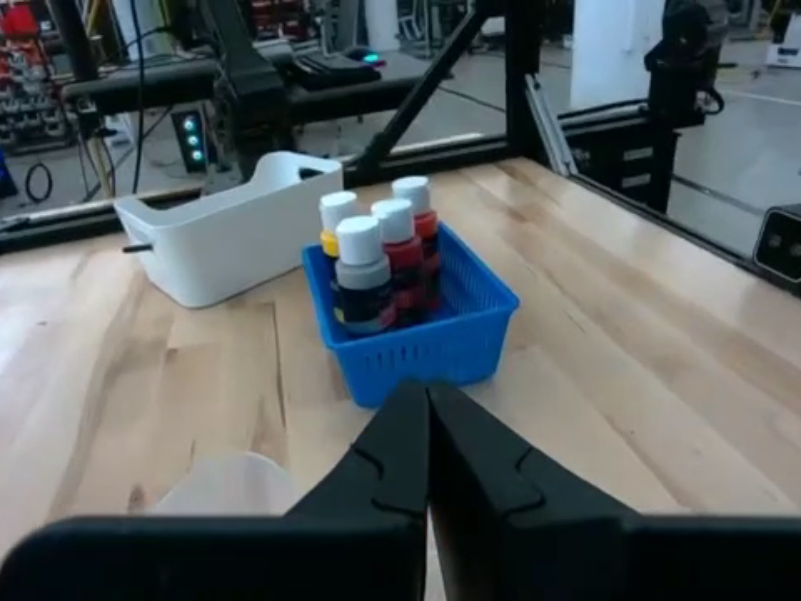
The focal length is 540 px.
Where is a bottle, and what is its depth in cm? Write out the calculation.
Position in the image: (364, 277)
Opposite edges: (337, 279), (390, 272)
Apparent span = √((390 - 337)² + (279 - 272)²) = 53 px
Actual span ≈ 3.2 cm
Depth = focal length × actual span / apparent span = 540 × 3.2 / 53 = 32.6 cm
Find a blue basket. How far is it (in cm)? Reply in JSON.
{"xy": [446, 349], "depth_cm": 31.1}
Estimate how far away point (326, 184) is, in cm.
51.0
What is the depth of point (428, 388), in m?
0.101
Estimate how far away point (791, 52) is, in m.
4.394
